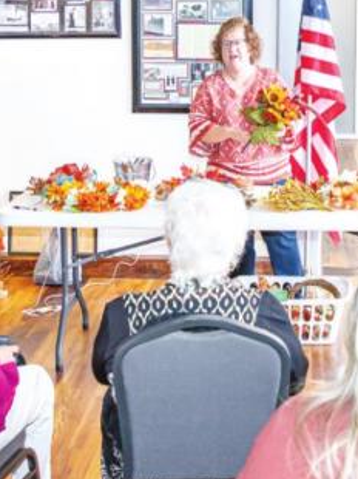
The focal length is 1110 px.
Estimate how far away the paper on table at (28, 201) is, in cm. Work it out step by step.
Endpoints: (8, 202), (43, 202)
Actual span ≈ 15.4 cm
Apparent span = 43 − 8 = 35 px
Distance from the camera = focal length × actual span ÷ apparent span = 1110 × 15.4 ÷ 35 = 488.4 cm
